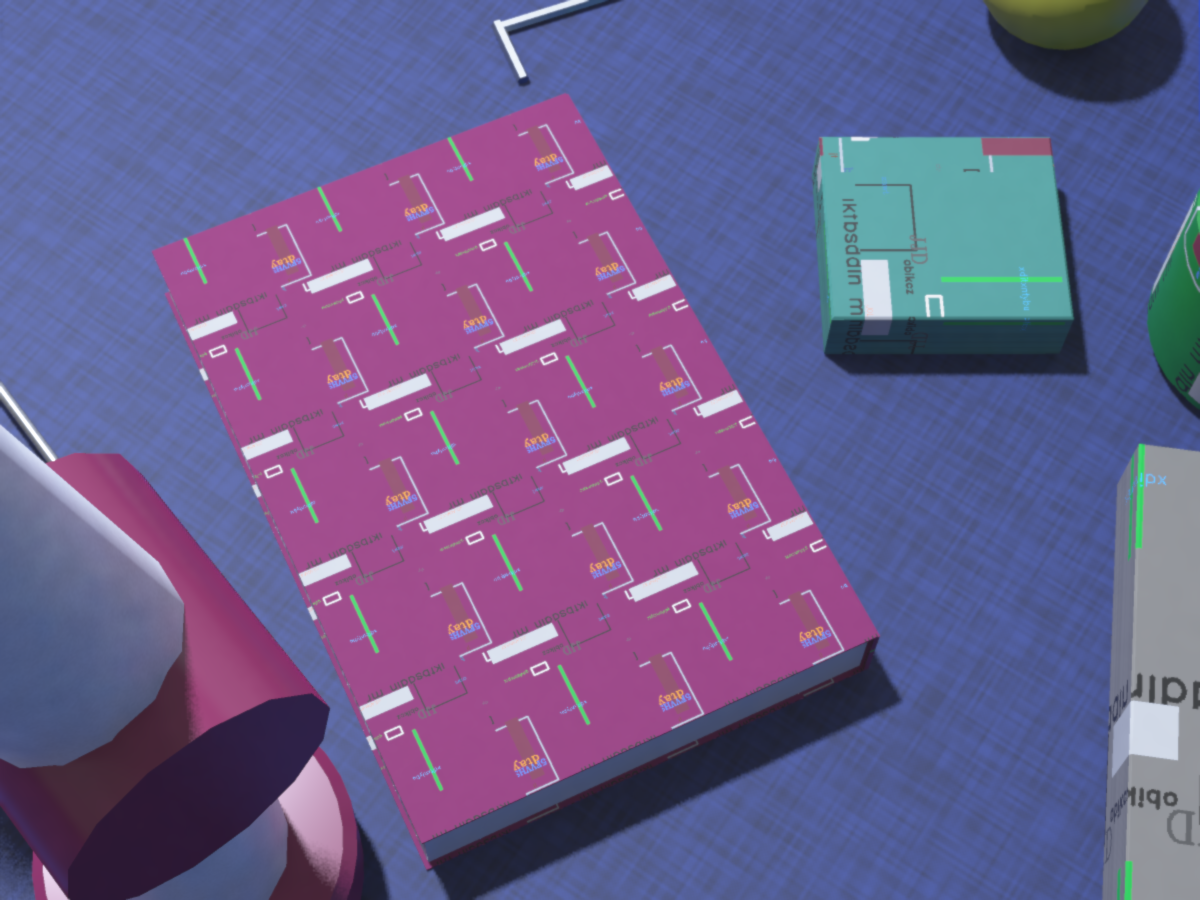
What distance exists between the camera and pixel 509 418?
73.6cm

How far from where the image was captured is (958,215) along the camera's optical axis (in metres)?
0.781

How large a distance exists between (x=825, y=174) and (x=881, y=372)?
0.074 meters

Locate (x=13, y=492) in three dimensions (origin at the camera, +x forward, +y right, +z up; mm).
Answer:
(411, -110, -8)

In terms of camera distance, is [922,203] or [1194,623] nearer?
[1194,623]

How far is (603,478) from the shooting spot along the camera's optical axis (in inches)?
28.61

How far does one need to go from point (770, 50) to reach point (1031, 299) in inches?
6.06

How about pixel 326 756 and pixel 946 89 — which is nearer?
pixel 326 756

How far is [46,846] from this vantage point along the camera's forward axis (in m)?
0.501

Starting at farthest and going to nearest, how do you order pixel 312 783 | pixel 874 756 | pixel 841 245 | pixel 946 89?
pixel 946 89 > pixel 841 245 > pixel 874 756 > pixel 312 783

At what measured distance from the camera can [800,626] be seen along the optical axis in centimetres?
70.4

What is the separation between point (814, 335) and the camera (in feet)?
2.583

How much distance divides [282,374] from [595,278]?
11.3cm

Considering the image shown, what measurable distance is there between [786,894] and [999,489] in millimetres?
164

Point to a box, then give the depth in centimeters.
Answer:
(940, 246), 77.5 centimeters

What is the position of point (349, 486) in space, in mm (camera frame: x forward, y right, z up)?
(723, -83, -12)

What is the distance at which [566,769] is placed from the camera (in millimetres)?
681

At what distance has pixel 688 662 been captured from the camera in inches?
27.47
